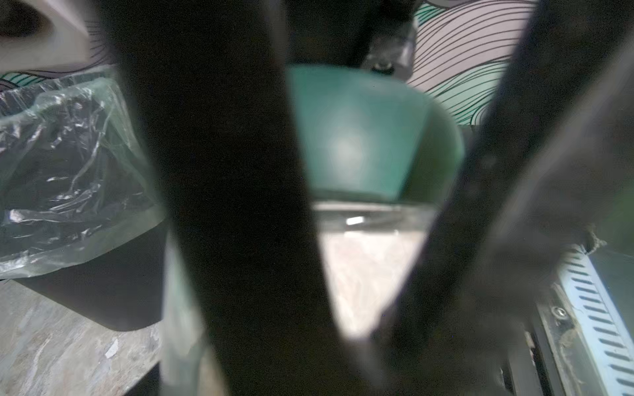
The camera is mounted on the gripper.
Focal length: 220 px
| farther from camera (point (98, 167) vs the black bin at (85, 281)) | black bin at (85, 281) |
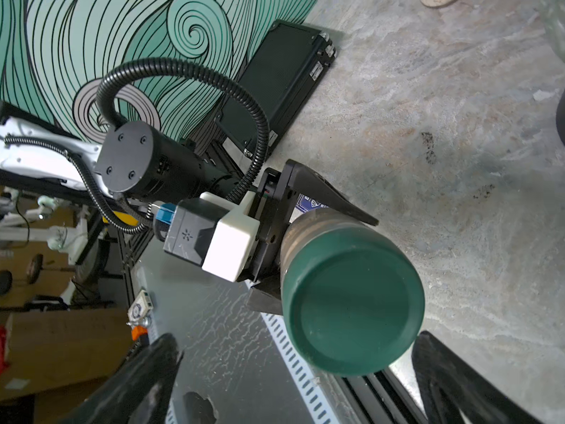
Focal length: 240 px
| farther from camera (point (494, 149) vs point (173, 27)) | point (173, 27) |
